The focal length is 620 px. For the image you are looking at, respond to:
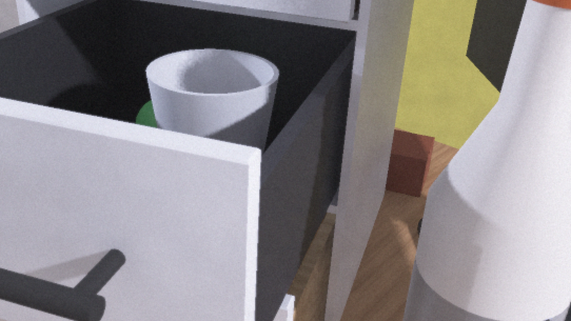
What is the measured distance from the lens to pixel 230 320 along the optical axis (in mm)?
246

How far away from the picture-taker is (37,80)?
409 mm

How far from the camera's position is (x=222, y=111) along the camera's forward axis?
0.331 metres

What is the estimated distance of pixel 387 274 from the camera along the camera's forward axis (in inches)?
21.33

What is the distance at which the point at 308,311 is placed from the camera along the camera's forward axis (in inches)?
15.67

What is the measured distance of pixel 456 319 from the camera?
288mm

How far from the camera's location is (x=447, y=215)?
27.8 centimetres

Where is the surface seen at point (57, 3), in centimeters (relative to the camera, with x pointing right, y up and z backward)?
(-15.9, 10.9, -43.5)

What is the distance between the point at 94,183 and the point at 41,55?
0.209 metres

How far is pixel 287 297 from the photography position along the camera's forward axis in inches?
13.03

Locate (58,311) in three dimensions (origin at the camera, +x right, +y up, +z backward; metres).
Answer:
(-0.081, -0.054, -0.220)

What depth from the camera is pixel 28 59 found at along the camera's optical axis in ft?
1.304

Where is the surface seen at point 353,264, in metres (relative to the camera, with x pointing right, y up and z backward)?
(0.055, -0.085, -0.502)
